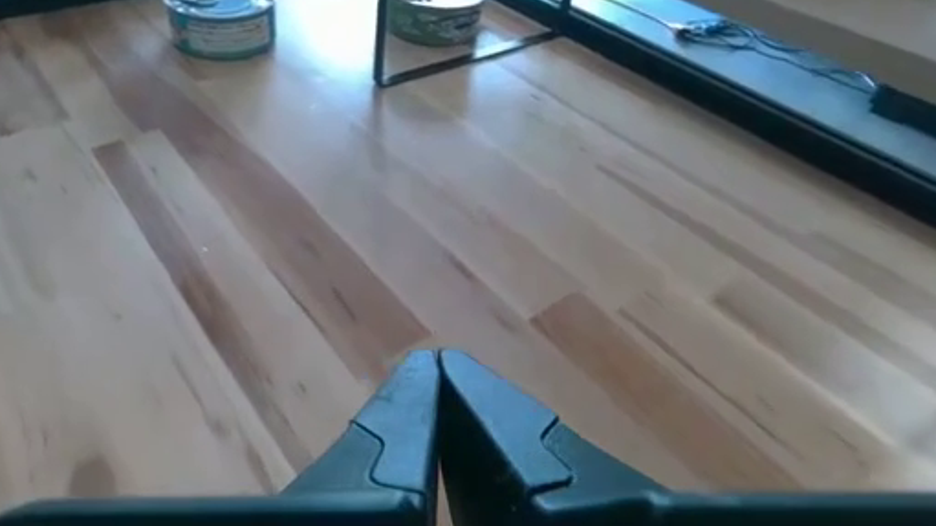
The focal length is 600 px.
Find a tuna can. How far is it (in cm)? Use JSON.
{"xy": [218, 4], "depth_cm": 45.8}
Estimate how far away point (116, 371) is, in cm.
25.5
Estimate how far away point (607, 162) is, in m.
0.397
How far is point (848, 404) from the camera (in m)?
0.270
